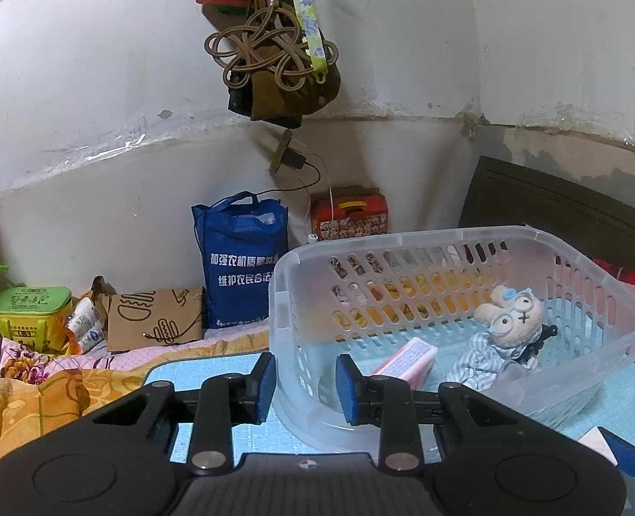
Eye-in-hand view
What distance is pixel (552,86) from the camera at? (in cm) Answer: 81.2
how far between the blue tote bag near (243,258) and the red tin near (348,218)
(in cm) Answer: 38.2
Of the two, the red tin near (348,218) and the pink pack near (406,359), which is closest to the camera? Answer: pink pack
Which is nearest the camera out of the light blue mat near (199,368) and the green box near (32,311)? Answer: light blue mat
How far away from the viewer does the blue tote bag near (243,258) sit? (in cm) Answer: 86.6
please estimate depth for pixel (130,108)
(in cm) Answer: 73.5
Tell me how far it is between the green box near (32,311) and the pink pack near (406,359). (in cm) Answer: 96.5
